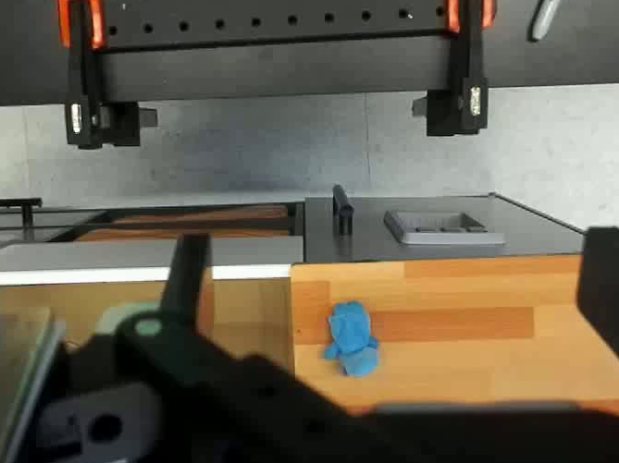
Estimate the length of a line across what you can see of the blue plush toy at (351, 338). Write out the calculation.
Actual size ≈ 6.2 cm
Edges: (351, 302), (351, 375)
Size in pixels = 375 - 302 = 73 px
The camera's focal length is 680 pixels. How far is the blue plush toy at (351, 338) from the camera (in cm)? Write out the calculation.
Distance = focal length × actual size / size in pixels = 680 × 6.2 / 73 = 57.8 cm
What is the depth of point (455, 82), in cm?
54.9
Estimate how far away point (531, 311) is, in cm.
62.5
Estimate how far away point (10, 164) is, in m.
1.265
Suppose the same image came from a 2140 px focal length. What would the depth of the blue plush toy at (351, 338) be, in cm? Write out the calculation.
Distance = focal length × actual size / size in pixels = 2140 × 6.2 / 73 = 181.8 cm
